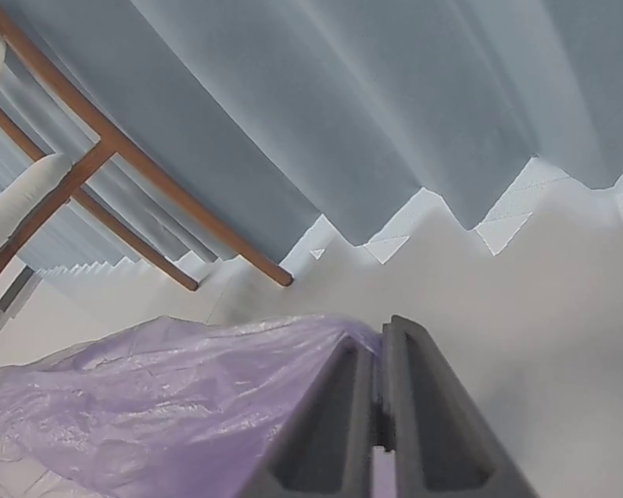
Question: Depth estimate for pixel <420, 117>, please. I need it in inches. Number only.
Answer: 15.4

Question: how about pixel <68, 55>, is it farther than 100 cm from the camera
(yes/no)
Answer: no

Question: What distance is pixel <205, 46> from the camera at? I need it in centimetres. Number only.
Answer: 44.5

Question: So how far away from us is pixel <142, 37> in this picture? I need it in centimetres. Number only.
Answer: 52.2

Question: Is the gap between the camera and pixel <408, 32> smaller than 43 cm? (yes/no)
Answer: yes

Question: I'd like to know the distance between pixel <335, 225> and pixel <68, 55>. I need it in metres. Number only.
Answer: 0.470

